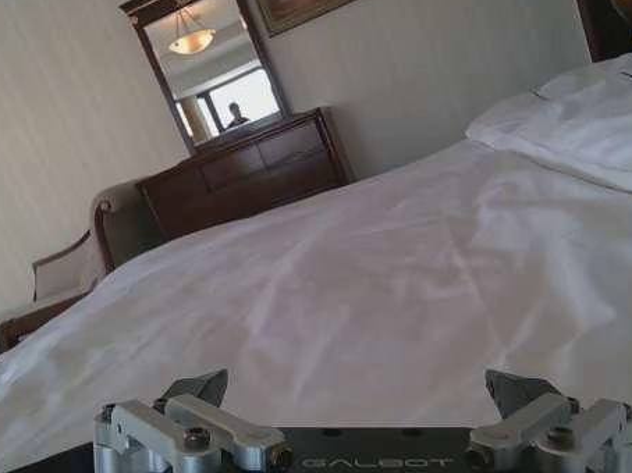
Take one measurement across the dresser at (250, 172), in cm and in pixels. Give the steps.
Physical size ≈ 115.7 cm
Edges: (150, 206), (337, 143)
Size in the image = √((337 − 150)² + (206 − 143)²) = 197 px
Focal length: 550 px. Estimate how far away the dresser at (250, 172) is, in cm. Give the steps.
Depth = focal length × physical size / size in the image = 550 × 115.7 / 197 = 323.0 cm
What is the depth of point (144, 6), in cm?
327.5
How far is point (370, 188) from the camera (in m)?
1.232
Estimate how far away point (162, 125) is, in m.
3.517
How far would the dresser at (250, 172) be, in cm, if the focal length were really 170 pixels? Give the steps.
Depth = focal length × physical size / size in the image = 170 × 115.7 / 197 = 99.8 cm
